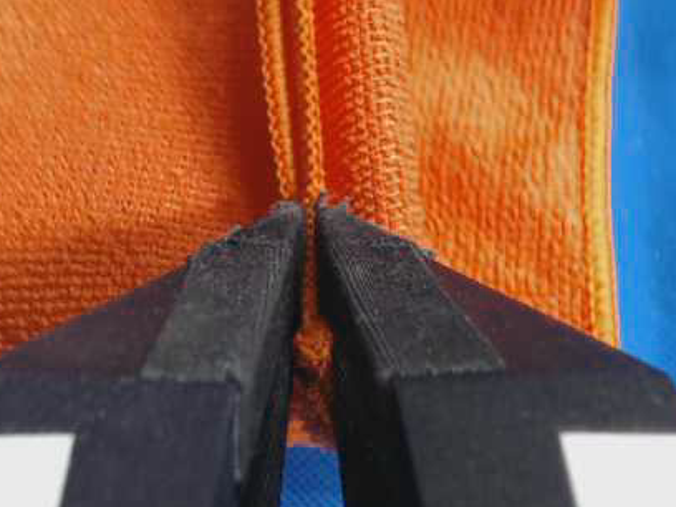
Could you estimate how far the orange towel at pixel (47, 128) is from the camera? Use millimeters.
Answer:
175 millimeters
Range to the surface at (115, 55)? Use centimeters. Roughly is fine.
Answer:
18 centimeters
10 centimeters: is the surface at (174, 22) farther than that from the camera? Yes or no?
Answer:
Yes
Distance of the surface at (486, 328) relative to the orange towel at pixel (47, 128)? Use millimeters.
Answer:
107 millimeters
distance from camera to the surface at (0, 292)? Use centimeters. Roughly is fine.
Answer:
17 centimeters
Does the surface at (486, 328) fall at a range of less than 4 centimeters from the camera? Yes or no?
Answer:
No
